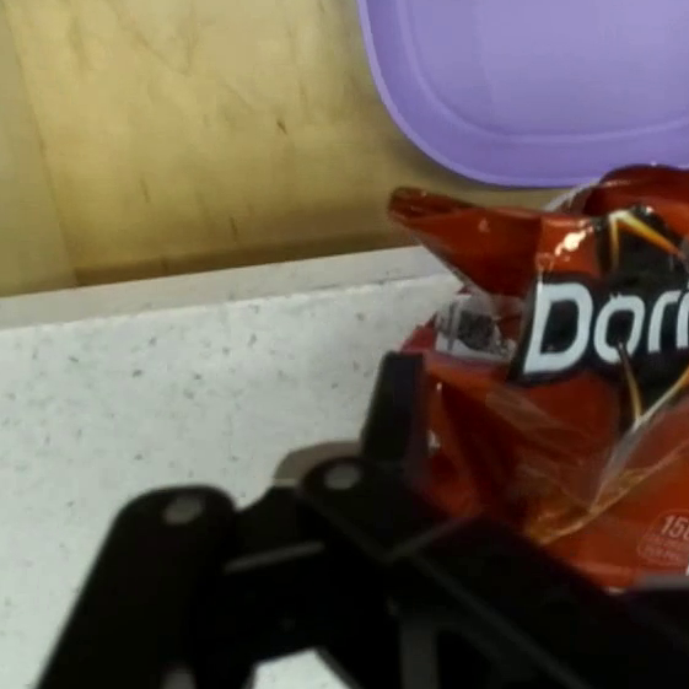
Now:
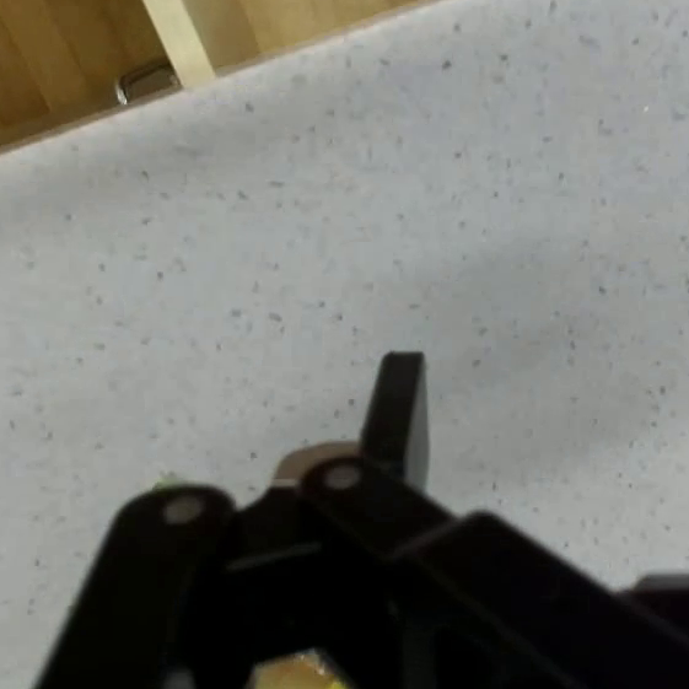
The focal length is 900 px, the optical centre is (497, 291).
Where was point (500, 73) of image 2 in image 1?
[188, 384]
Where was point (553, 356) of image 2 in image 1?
hidden
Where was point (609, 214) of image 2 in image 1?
hidden
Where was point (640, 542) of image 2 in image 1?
out of view
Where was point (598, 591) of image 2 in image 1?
on the gripper
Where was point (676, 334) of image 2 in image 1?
hidden
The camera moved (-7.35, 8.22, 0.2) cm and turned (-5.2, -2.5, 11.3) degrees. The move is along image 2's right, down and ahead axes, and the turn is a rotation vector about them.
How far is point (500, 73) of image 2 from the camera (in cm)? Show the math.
In image 1: (188, 384)
Lens distortion: small
With the camera's turn undone = (188, 384) rotated by (5.2, 2.5, -11.3) degrees = (249, 355)
Disparity in y = 355 − 73 = 282 px
Pixels from centre = 355 − 291 = 64 px
Depth = (focal length × move down − pixels from centre × move ahead) / disparity = (900 × 8.22 − 64 × 0.2) / 282 = (7398 − 12.8) / 282 = 7385.2 / 282 = 26.2 cm
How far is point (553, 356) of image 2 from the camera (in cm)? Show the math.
In image 1: hidden, so can't triangulate
Depth ≈ 29.8 cm
